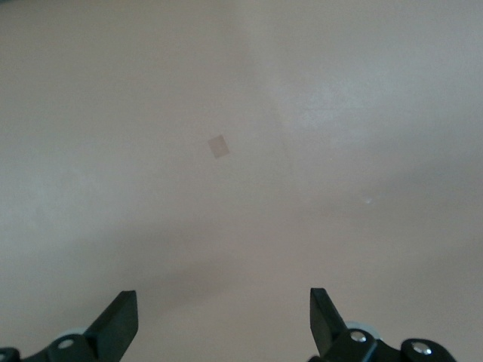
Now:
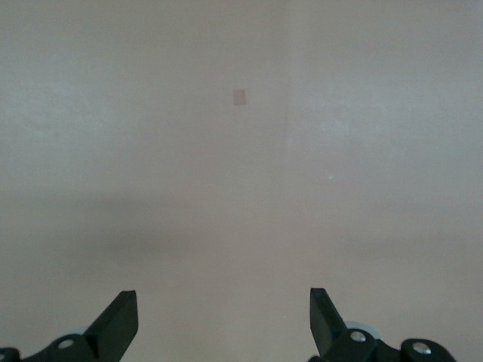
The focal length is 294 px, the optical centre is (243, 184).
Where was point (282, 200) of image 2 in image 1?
[319, 251]
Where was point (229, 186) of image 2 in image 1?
[246, 260]
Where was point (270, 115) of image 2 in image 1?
[265, 154]
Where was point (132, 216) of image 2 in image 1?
[140, 342]
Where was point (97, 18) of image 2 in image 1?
[9, 117]
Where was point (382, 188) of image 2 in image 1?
[437, 189]
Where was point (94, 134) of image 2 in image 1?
[57, 259]
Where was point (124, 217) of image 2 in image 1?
[131, 346]
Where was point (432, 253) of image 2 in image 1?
out of view
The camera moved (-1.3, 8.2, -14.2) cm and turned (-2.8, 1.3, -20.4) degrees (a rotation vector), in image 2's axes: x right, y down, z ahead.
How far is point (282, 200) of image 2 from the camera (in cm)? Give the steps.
In image 1: (319, 251)
Lens distortion: small
Corrected for the turn = (319, 251) rotated by (2.8, -1.3, 20.4) degrees = (286, 257)
Disparity in y = 257 − 200 = 57 px
Pixels from centre = 257 − 184 = 73 px
Depth = (focal length × move down − pixels from centre × move ahead) / disparity = (294 × 8.2 − 73 × (-14.2)) / 57 = (2410.8 − (-1036.6)) / 57 = 3447.4 / 57 = 60.5 cm
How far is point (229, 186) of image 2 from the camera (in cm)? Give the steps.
In image 1: (246, 260)
Lens distortion: small
Corrected for the turn = (246, 260) rotated by (2.8, -1.3, 20.4) degrees = (216, 240)
Disparity in y = 240 − 186 = 54 px
Pixels from centre = 240 − 184 = 56 px
Depth = (focal length × move down − pixels from centre × move ahead) / disparity = (294 × 8.2 − 56 × (-14.2)) / 54 = (2410.8 − (-795.2)) / 54 = 3206 / 54 = 59.4 cm
